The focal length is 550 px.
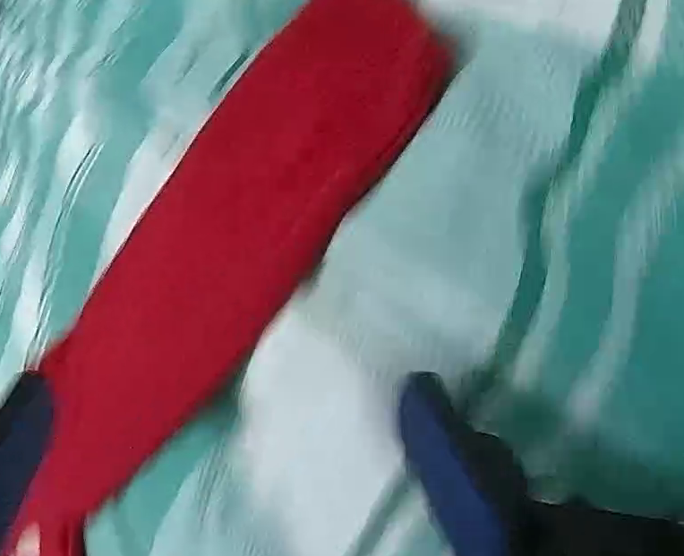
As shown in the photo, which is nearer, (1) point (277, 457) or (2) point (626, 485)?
(2) point (626, 485)

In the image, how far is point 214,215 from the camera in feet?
0.602

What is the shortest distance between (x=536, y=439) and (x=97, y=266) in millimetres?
250

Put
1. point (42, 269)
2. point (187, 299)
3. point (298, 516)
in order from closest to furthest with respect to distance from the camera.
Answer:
1. point (298, 516)
2. point (187, 299)
3. point (42, 269)

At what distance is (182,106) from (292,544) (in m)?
0.181

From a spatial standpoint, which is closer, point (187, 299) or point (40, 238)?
point (187, 299)

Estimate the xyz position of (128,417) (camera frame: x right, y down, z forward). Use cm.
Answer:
(-8.3, 5.8, 20.6)

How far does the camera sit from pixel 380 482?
4.69 inches

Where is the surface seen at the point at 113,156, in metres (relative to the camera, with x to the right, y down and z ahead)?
(-0.124, -0.067, 0.281)

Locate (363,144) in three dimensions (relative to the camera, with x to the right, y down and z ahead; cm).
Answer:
(0.6, -3.3, 13.7)

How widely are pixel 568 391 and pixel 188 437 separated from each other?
127 millimetres

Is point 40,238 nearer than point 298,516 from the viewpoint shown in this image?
No

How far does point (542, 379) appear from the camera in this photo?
0.322 ft

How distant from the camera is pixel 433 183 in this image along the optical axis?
0.118m

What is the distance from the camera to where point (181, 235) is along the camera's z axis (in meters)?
0.199

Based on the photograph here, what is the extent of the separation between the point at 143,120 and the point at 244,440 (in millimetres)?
176

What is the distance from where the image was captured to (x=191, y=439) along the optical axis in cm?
17.3

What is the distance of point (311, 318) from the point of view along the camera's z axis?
0.141 meters

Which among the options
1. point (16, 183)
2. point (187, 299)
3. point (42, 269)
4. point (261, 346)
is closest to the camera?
point (261, 346)

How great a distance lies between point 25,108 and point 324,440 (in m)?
0.572

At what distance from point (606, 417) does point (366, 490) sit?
2.26 inches

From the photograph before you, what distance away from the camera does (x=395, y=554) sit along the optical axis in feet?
0.365

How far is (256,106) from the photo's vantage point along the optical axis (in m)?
0.172
